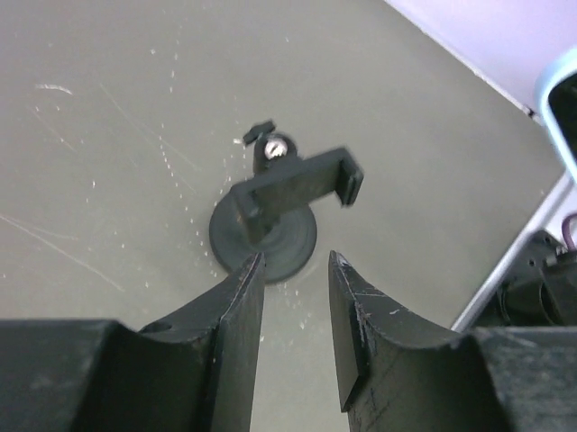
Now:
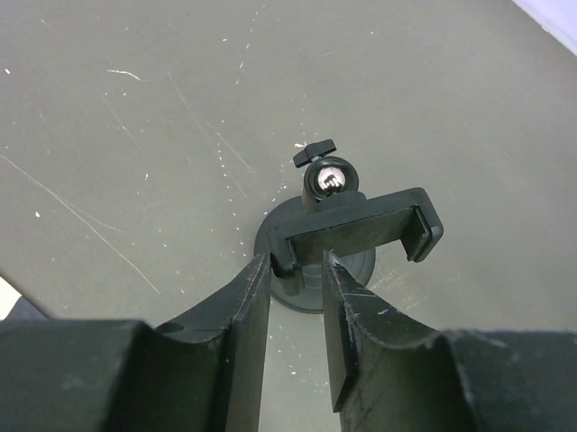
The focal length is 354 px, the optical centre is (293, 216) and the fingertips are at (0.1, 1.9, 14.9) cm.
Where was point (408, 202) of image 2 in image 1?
[336, 156]
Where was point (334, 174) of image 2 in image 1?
[277, 143]
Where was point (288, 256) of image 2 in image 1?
[250, 207]
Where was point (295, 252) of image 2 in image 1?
[255, 203]
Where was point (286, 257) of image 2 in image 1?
[248, 208]
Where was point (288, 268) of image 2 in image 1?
[250, 216]
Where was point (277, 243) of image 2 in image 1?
[241, 197]
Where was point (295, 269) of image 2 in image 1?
[257, 217]
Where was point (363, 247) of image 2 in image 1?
[307, 199]
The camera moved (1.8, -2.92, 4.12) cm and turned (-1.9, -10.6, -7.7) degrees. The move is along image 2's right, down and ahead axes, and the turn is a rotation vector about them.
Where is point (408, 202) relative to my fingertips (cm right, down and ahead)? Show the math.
Match in image 1: (336, 156)
Lens distortion: small
Without the rotation = (336, 156) rotated by (1.9, 10.6, 7.7) degrees = (414, 152)
Shift in y = 152 - 202 = -50 px
Pixels from centre = 152 - 216 = -64 px
Depth = (focal length * move down - pixels from centre * move ahead) / shift = (354 * (-2.92) - (-64) * 4.12) / (-50) = (-1033.68 - (-263.68)) / (-50) = -770 / (-50) = 15.4 cm
Right of the camera = (x - centre x) * depth / focal length = (408 - 293) * 15.4 / 354 = 5.0 cm
Down from the camera = (y - centre y) * depth / focal length = (202 - 216) * 15.4 / 354 = -0.6 cm
From the fingertips = (right, down, depth) - fingertips = (5.0, -0.6, 15.4) - (0.1, 1.9, 14.9) = (4.9, -2.5, 0.5) cm
Between the fingers? no
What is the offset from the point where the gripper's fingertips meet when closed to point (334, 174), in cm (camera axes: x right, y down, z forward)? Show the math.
Match in image 1: (277, 143)
Lens distortion: small
Without the rotation = (277, 143) rotated by (1.9, 10.6, 7.7) degrees = (354, 133)
Shift in y = 133 - 174 = -41 px
Pixels from centre = 133 - 216 = -83 px
Depth = (focal length * move down - pixels from centre * move ahead) / shift = (354 * (-2.92) - (-83) * 4.12) / (-41) = (-1033.68 - (-341.96)) / (-41) = -691.72 / (-41) = 16.9 cm
Right of the camera = (x - centre x) * depth / focal length = (334 - 293) * 16.9 / 354 = 2.0 cm
Down from the camera = (y - centre y) * depth / focal length = (174 - 216) * 16.9 / 354 = -2.0 cm
From the fingertips = (right, down, depth) - fingertips = (2.0, -2.0, 16.9) - (0.1, 1.9, 14.9) = (1.9, -3.9, 2.0) cm
Between the fingers? no
